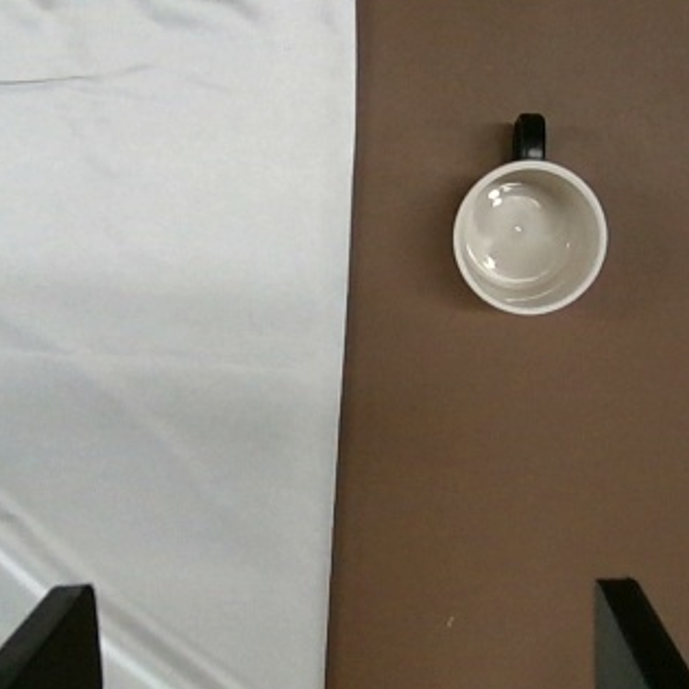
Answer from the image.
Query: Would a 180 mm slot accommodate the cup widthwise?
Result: yes
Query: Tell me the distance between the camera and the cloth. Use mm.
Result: 604 mm
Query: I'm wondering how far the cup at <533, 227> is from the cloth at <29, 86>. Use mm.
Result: 374 mm
